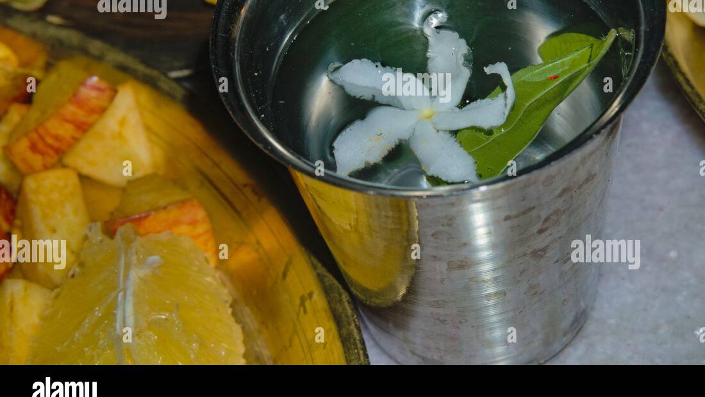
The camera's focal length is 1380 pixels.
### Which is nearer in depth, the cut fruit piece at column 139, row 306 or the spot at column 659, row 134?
the cut fruit piece at column 139, row 306

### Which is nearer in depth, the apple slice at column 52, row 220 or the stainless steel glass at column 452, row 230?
the stainless steel glass

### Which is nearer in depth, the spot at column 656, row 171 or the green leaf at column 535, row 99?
the green leaf at column 535, row 99

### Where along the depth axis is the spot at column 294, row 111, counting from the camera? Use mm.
roughly 245 mm

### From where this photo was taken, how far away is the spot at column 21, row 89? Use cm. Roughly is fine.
roughly 29 cm

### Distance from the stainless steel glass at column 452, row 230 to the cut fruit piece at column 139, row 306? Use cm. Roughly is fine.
roughly 6 cm

